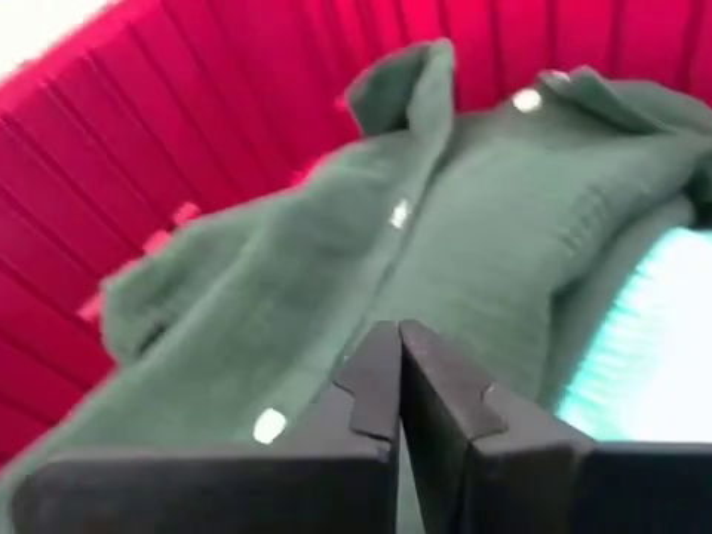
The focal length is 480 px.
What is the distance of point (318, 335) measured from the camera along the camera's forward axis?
0.208 m

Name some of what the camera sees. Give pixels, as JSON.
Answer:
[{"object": "dark green garment", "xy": [465, 254]}]

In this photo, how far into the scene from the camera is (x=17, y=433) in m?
0.310

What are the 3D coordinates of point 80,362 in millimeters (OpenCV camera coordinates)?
(-196, 68, 336)

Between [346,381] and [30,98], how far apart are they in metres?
0.302

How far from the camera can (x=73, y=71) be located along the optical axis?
0.292 meters

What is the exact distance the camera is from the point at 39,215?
11.67 inches

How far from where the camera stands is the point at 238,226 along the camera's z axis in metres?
0.231

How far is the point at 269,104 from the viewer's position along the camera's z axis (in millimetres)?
418

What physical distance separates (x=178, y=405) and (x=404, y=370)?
13.9 centimetres

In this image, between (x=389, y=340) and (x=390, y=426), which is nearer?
(x=390, y=426)

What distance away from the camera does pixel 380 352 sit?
0.086 metres

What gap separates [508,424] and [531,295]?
0.344 ft

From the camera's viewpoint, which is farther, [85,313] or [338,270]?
[85,313]

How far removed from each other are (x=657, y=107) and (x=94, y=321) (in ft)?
1.174

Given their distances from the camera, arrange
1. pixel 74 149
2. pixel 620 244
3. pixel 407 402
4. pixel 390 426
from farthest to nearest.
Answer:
pixel 74 149
pixel 620 244
pixel 407 402
pixel 390 426

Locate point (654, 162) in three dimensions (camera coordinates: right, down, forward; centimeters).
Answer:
(11.6, -4.1, 18.8)

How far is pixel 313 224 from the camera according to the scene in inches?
8.72
